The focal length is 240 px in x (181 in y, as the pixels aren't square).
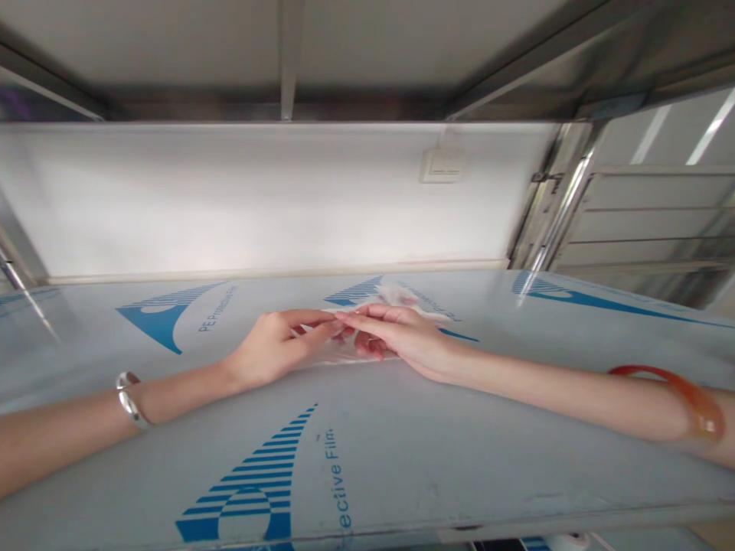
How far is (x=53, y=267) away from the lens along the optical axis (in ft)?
1.299

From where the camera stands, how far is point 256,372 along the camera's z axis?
0.586ft

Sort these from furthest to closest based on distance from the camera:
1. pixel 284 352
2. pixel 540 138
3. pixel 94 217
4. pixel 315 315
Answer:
1. pixel 540 138
2. pixel 94 217
3. pixel 315 315
4. pixel 284 352

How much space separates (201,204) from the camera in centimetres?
48.5

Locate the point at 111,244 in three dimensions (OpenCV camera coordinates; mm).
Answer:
(-582, -98, 434)

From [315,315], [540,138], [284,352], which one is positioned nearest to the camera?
[284,352]

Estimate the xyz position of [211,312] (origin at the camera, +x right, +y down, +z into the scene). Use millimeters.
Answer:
(-240, 78, 332)

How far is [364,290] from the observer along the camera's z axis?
1.596 feet

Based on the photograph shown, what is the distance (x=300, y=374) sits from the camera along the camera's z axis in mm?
219

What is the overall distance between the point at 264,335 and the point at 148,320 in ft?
0.818

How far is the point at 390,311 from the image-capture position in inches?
10.57

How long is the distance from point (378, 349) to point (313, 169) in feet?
1.712

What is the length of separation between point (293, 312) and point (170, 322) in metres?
0.224

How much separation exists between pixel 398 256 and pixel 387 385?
1.635 feet

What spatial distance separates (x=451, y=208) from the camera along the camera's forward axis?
26.88 inches

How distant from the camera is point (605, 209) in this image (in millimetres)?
820

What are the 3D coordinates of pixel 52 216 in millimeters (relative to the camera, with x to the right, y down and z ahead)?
(-676, -174, 377)

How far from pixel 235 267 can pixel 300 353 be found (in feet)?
1.495

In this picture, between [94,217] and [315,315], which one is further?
[94,217]

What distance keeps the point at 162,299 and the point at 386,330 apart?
402 mm

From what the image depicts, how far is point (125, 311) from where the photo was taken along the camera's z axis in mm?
305

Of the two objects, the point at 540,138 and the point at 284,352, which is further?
the point at 540,138

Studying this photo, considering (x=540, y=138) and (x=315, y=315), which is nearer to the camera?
(x=315, y=315)
